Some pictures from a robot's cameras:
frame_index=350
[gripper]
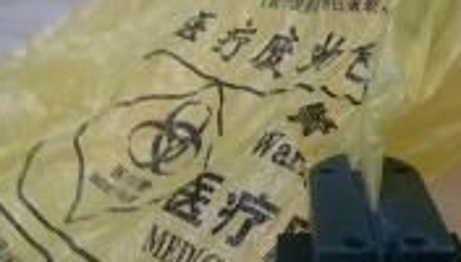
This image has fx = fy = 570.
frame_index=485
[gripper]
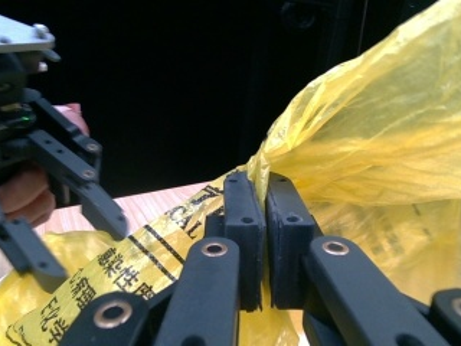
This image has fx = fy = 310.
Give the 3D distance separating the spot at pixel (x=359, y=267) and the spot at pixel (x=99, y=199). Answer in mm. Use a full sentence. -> Going straight from the spot at pixel (x=359, y=267) to the spot at pixel (x=99, y=199) covers 150mm.
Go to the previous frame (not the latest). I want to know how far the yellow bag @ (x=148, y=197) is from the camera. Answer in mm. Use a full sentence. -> The yellow bag @ (x=148, y=197) sits 186mm from the camera.
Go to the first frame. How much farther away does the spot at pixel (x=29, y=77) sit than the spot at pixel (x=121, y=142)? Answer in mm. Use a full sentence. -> The camera's distance to the spot at pixel (x=29, y=77) is greater than its distance to the spot at pixel (x=121, y=142) by 41mm.
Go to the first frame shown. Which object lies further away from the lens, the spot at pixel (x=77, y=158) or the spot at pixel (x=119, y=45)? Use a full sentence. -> Seen from the camera, of the spot at pixel (x=77, y=158) and the spot at pixel (x=119, y=45) the further one is the spot at pixel (x=119, y=45).
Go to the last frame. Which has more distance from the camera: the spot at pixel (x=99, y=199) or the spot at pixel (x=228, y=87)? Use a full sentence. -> Seen from the camera, of the spot at pixel (x=228, y=87) and the spot at pixel (x=99, y=199) the further one is the spot at pixel (x=228, y=87).
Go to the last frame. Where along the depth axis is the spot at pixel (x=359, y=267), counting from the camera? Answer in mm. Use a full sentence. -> The depth of the spot at pixel (x=359, y=267) is 63mm.
